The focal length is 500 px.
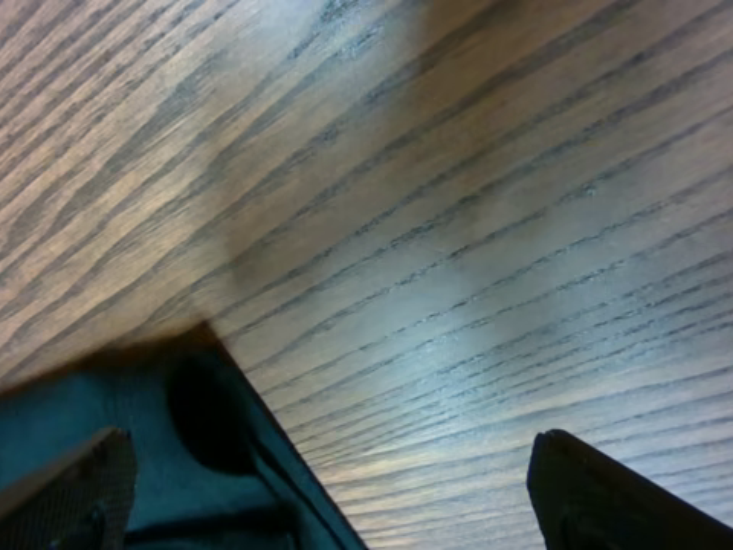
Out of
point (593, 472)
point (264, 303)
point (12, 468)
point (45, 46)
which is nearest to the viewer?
point (593, 472)

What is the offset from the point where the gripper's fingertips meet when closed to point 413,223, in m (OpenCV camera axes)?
(0.018, -0.047, 0.025)

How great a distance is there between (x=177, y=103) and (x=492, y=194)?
7.4 centimetres

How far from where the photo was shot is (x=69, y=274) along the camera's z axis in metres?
0.138

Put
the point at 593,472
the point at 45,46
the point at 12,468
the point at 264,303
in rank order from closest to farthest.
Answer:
1. the point at 593,472
2. the point at 45,46
3. the point at 264,303
4. the point at 12,468

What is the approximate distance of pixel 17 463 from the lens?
0.159 meters

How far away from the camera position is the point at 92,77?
10.8cm

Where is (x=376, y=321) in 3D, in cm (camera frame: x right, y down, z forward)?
(0.2, 1.3, 13.5)

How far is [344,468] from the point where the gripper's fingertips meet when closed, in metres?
0.079

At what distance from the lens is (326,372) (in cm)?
14.6

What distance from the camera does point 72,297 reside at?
14.2 centimetres

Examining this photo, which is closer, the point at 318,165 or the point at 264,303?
the point at 318,165

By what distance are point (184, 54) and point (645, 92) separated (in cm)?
9.5

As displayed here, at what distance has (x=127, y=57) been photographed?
0.346 feet

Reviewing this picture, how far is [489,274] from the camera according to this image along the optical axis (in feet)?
0.407

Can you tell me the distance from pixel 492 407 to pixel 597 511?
0.072 m

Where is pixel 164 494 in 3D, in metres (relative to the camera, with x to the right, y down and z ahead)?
(-0.069, 0.074, 0.163)

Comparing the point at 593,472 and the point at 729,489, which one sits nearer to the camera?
the point at 593,472

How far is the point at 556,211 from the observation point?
0.375ft

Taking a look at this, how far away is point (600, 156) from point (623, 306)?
0.039 m

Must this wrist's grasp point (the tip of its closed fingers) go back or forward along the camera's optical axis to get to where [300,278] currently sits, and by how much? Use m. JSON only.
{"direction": "forward", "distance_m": 0.036}

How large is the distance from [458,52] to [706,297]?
0.082m

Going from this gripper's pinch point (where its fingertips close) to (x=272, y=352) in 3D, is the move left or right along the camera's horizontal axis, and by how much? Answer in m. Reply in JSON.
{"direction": "left", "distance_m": 0.021}

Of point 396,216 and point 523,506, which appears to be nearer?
point 396,216

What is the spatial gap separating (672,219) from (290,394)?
0.363 feet

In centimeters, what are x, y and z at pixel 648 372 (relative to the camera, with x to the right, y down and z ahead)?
(7.3, 2.5, 13.4)

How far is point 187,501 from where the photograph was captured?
16.5 cm
